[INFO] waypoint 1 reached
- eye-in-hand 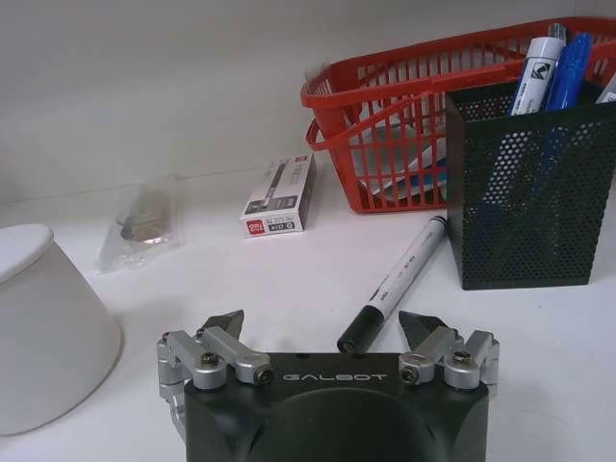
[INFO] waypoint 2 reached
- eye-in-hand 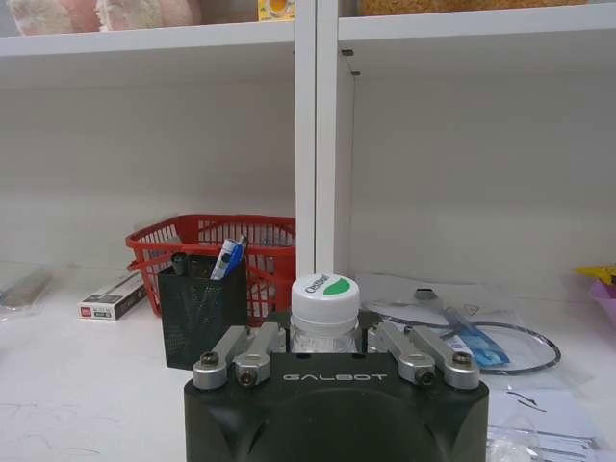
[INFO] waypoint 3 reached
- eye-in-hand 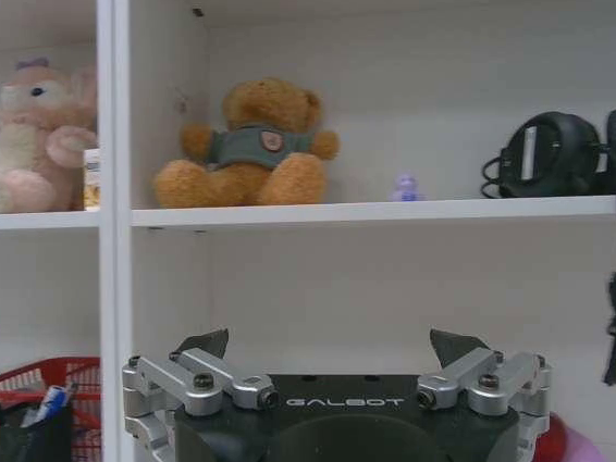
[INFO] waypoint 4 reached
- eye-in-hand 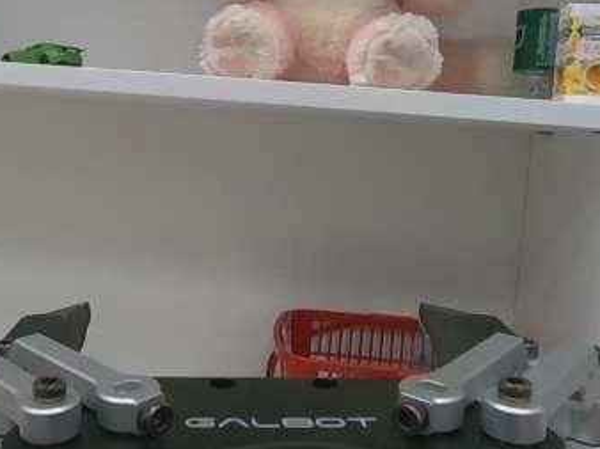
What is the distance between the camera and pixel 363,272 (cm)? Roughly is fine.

78 cm.

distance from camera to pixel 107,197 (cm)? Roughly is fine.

77 cm.

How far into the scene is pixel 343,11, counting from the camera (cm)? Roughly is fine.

60 cm.

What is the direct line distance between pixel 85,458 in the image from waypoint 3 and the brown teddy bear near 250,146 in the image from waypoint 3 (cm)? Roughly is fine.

47 cm.

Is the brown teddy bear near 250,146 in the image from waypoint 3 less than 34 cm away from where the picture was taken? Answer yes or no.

No.

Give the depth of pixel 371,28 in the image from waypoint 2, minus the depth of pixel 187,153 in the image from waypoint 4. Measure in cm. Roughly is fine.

-45 cm.

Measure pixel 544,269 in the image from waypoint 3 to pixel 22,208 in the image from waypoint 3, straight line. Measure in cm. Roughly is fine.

73 cm.

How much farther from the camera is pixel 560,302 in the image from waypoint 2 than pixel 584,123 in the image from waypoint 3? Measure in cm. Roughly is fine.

12 cm.

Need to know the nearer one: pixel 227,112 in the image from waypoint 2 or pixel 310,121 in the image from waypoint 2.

Pixel 310,121 in the image from waypoint 2.

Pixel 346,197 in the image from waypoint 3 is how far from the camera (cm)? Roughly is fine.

68 cm.

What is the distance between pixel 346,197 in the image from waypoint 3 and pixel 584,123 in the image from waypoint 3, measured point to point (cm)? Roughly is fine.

33 cm.

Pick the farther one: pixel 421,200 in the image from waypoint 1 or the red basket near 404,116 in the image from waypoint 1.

Pixel 421,200 in the image from waypoint 1.

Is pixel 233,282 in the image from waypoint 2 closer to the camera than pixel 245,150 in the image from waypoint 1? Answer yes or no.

Yes.

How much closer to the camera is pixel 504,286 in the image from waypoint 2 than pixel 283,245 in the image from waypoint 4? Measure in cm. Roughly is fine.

20 cm.

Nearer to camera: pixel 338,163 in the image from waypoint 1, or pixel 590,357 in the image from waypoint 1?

Pixel 590,357 in the image from waypoint 1.

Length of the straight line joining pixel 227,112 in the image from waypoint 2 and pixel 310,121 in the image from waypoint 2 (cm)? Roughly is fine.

29 cm.

